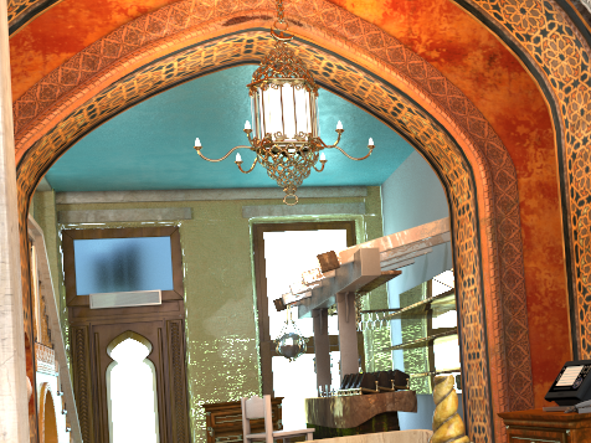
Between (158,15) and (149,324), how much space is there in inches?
328

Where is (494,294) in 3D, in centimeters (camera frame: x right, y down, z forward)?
(166, 62, 923)

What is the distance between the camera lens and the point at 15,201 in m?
3.97

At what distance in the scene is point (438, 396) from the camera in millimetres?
2462

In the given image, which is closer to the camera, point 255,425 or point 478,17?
point 478,17

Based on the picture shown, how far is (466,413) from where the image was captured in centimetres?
1016

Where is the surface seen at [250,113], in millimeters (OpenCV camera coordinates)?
(-473, -1180, 12663)

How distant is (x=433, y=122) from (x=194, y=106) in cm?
342

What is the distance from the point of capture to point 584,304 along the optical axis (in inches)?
272

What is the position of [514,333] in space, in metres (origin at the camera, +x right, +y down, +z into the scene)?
(1.85, 0.97, 9.27)

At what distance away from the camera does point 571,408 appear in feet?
21.2

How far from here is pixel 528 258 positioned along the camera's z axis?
370 inches

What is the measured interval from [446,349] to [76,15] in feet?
19.6

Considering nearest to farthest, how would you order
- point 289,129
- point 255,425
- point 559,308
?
1. point 289,129
2. point 559,308
3. point 255,425

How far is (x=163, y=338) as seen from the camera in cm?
1697

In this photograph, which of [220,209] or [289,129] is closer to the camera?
[289,129]

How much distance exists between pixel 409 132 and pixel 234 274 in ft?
23.1

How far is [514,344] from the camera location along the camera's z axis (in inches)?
364

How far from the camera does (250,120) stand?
13004 millimetres

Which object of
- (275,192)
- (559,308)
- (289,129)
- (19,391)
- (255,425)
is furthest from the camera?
(275,192)

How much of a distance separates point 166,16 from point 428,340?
5292 mm

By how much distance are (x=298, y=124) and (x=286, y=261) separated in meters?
9.03

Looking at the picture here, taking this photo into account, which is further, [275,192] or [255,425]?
[275,192]
